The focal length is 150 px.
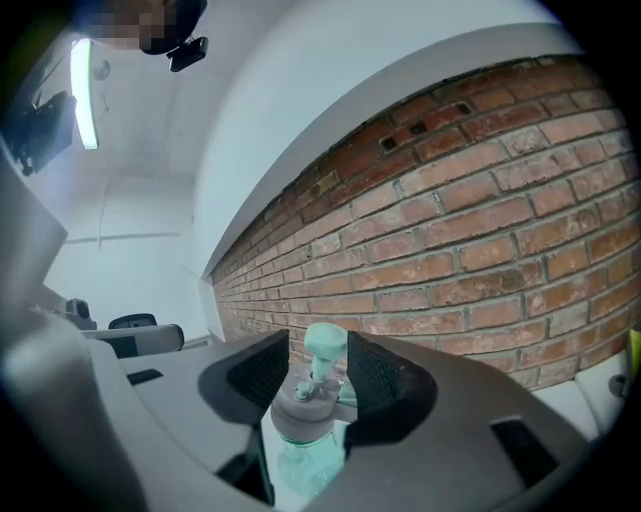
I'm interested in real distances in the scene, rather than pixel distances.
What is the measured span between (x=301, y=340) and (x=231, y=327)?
3.778 ft

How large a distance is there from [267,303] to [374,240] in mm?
586

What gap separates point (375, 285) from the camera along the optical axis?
1.121 ft

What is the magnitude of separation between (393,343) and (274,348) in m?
0.07

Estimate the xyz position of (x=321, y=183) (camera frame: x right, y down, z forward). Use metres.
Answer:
(0.014, -0.230, 0.427)

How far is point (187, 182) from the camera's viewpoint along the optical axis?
6.256 ft

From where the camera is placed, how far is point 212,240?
2.881ft

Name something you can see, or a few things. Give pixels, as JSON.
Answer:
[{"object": "bottle", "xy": [305, 465]}]

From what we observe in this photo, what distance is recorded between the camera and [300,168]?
15.62 inches

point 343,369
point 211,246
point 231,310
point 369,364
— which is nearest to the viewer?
point 369,364

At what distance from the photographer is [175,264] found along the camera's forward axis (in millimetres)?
1597

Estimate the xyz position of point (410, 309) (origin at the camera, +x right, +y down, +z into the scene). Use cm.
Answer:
(20.2, 10.8, 28.7)

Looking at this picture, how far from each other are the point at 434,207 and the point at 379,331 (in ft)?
1.00

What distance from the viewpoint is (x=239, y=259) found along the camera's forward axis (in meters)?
0.93

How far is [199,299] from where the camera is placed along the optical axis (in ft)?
5.55

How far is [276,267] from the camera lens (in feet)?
2.05

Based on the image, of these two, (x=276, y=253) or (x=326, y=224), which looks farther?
(x=276, y=253)

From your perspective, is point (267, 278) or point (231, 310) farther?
point (231, 310)
